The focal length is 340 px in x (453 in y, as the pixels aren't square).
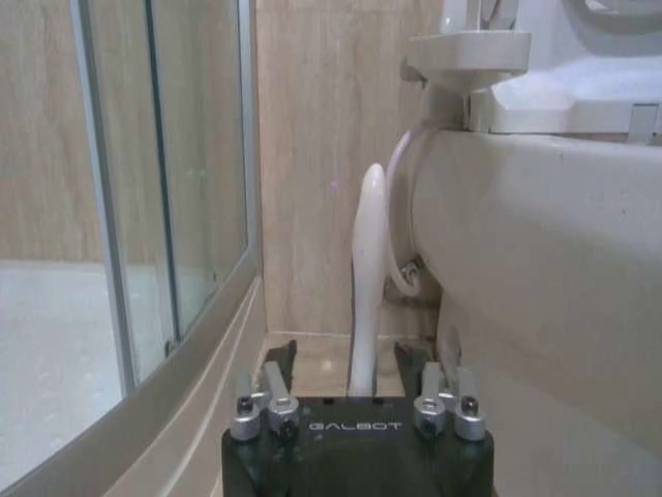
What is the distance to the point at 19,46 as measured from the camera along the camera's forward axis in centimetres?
70.0

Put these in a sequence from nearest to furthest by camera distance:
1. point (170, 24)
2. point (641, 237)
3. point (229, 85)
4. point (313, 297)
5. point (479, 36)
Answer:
point (641, 237), point (479, 36), point (170, 24), point (229, 85), point (313, 297)

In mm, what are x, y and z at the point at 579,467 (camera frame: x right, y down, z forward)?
(264, 171, 356)

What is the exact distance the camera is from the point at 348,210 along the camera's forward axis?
75.5 centimetres

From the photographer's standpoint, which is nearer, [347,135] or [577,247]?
[577,247]

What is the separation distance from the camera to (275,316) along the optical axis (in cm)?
78.3

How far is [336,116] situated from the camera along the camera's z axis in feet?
2.38

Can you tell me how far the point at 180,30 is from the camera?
0.51 meters

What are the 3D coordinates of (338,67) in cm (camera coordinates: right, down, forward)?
(0.9, -30.0, 71.3)

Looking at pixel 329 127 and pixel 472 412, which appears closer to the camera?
pixel 472 412

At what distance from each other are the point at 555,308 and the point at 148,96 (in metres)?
0.51

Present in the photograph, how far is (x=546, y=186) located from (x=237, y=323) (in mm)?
591

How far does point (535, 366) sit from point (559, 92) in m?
0.26

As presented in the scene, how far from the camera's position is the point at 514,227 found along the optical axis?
1.193 ft

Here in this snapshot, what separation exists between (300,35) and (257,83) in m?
0.12

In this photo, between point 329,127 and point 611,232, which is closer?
point 611,232

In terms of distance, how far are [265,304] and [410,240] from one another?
1.169 ft

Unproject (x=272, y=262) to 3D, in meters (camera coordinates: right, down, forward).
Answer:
(-0.142, 0.013, 0.767)

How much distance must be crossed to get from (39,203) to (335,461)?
93.8cm

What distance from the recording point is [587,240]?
10.96 inches

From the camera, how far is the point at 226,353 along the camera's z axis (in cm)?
63.7

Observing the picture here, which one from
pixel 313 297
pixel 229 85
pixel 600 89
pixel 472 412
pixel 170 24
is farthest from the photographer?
pixel 313 297

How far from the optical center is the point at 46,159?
73.7 cm
